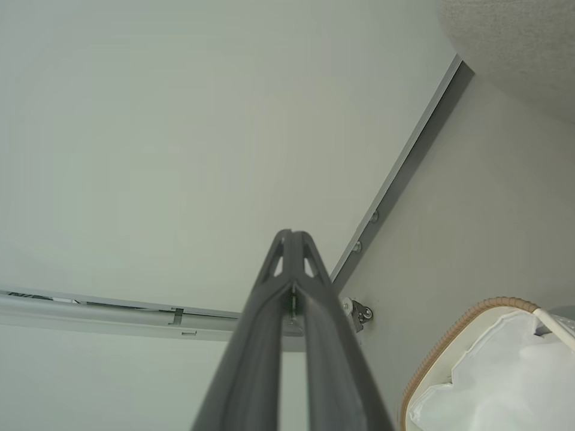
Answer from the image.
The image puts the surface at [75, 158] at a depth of 57 cm.
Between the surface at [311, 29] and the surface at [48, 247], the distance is 74 cm.
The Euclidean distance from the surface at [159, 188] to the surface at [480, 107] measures 69 cm.
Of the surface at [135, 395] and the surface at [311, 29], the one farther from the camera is the surface at [135, 395].
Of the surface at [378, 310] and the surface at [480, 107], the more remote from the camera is the surface at [378, 310].
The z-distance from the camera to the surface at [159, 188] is 63 cm.
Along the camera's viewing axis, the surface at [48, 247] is 66 cm out.
